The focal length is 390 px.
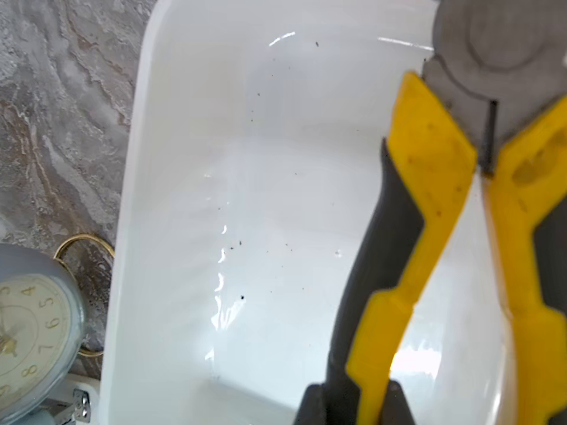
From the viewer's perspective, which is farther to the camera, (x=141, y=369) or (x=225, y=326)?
(x=225, y=326)

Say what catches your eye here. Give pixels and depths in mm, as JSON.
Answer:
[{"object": "white storage box", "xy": [132, 200], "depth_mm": 178}]

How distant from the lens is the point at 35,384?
0.794 feet

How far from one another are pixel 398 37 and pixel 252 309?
0.16 m

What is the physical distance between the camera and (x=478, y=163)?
2.42 inches

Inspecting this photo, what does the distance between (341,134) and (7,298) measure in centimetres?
18.0

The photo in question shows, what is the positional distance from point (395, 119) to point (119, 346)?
0.17 m

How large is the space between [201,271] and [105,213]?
0.249 ft

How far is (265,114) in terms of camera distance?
220mm

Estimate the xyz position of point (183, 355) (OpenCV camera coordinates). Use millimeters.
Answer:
(-54, 75, 247)

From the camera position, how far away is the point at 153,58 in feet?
0.53

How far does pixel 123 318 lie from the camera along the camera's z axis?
0.19 meters

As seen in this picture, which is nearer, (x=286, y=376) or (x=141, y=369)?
(x=141, y=369)

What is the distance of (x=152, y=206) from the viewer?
19.3 cm

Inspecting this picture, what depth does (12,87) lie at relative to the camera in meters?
0.29

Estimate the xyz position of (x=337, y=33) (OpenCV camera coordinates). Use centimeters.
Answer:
(2.8, -8.6, 19.6)

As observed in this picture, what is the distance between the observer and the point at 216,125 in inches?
8.83
